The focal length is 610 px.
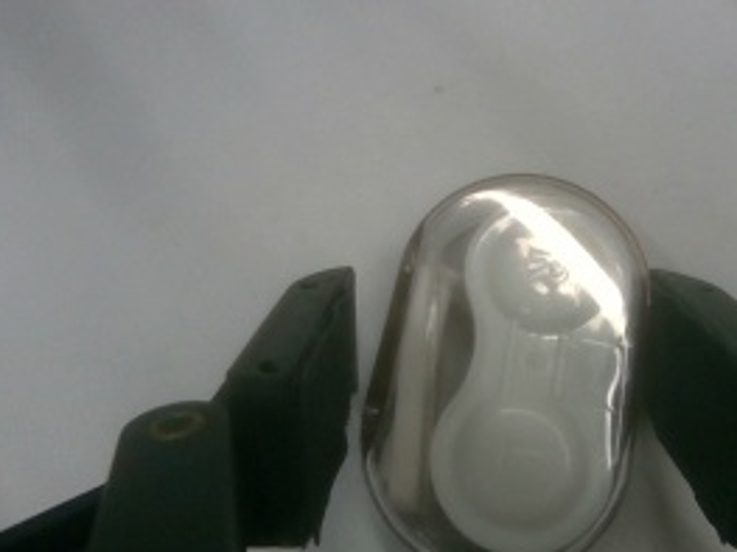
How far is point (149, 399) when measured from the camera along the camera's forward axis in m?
0.122

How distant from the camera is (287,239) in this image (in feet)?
0.415

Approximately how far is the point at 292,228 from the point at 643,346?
7.3 cm

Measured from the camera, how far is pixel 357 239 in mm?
124

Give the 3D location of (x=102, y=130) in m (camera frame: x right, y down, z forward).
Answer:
(-0.058, -0.032, 0.143)

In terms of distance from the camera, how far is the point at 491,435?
7.7 centimetres

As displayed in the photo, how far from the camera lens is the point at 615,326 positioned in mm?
80

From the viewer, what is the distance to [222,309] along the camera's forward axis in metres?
0.124

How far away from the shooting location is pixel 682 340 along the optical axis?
7.5 centimetres

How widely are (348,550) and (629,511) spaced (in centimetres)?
4.8

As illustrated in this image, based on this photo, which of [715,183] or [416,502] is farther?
[715,183]

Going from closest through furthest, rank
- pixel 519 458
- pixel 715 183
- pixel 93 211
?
pixel 519 458 < pixel 715 183 < pixel 93 211

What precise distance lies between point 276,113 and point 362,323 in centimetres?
5.2

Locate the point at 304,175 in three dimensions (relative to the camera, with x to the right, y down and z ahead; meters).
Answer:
(-0.013, -0.021, 0.130)

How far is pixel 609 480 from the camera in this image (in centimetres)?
7.5

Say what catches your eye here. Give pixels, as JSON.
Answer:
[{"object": "clear oval case", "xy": [505, 376]}]

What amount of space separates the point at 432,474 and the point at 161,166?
9.3cm

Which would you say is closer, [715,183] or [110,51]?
[715,183]
